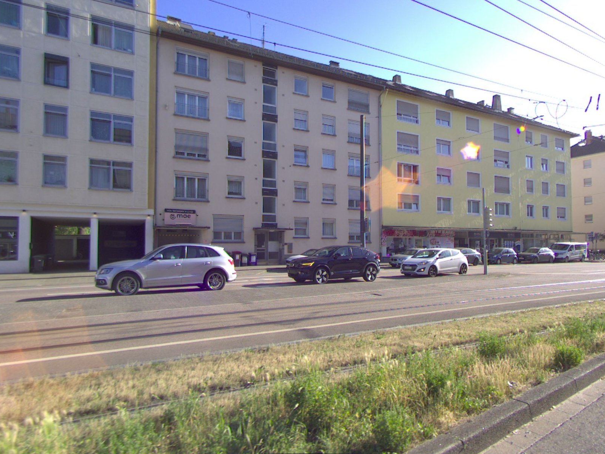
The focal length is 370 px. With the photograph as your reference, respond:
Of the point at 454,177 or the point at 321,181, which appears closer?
the point at 321,181

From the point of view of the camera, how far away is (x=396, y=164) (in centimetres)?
3437

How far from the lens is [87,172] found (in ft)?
73.6

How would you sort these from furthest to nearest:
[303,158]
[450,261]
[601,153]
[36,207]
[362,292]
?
1. [601,153]
2. [303,158]
3. [36,207]
4. [450,261]
5. [362,292]

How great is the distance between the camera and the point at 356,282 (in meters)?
12.9

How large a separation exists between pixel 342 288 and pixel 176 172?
17.9 m

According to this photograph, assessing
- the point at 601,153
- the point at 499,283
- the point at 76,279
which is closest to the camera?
the point at 499,283

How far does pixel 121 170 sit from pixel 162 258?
45.7ft

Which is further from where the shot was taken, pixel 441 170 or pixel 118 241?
pixel 441 170

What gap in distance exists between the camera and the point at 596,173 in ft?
189

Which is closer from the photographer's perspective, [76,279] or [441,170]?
[76,279]

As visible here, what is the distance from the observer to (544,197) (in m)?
45.1

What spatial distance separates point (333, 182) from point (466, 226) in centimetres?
1520

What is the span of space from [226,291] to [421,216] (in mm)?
28614

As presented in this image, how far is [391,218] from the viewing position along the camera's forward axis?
111 feet

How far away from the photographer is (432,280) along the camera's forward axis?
44.6 feet

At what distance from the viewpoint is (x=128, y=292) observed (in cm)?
1015

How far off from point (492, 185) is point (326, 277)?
32.4 m

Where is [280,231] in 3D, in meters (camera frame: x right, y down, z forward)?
(-1.70, 0.34, 28.65)

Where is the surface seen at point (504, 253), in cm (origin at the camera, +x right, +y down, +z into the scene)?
(1878, 238, 3421)

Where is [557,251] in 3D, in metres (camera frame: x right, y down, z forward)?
(26.34, 2.48, 38.04)

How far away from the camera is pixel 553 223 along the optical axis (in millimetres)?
45850

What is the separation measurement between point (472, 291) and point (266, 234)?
19453mm
